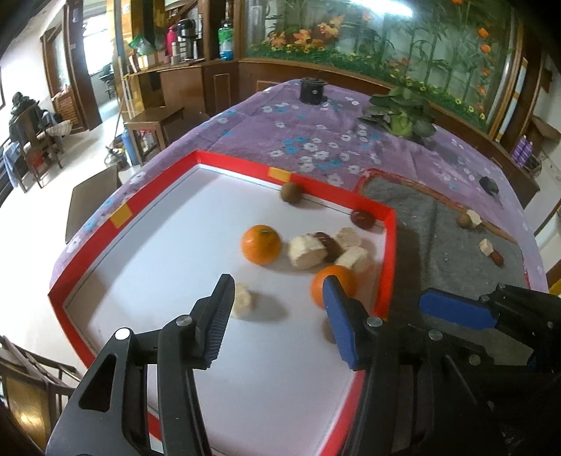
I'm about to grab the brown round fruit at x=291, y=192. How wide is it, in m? 0.026
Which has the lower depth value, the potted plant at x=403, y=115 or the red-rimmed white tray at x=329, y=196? red-rimmed white tray
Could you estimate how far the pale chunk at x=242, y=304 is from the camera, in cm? 13.8
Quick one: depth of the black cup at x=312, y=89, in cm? 44.0
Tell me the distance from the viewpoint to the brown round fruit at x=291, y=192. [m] 0.223
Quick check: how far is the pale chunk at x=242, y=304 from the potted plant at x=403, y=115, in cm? 46.5
